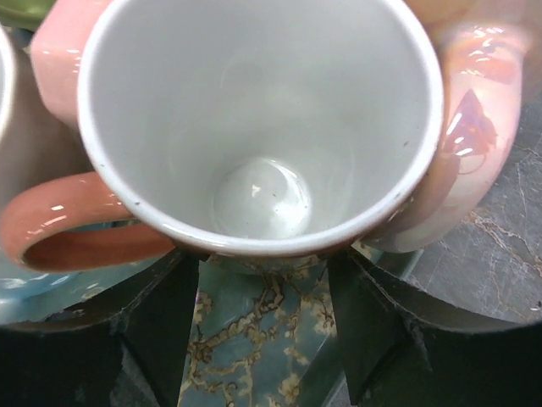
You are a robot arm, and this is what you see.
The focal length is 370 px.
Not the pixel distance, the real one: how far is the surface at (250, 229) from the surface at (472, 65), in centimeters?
Just about 9.5 centimeters.

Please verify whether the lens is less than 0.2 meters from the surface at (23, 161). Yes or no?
Yes.

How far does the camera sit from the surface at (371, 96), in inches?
4.0 inches from the camera.

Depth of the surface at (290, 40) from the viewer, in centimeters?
10.4 centimeters.

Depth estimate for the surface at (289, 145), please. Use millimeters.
It's about 147 millimeters away.

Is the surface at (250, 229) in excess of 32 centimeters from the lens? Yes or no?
No.

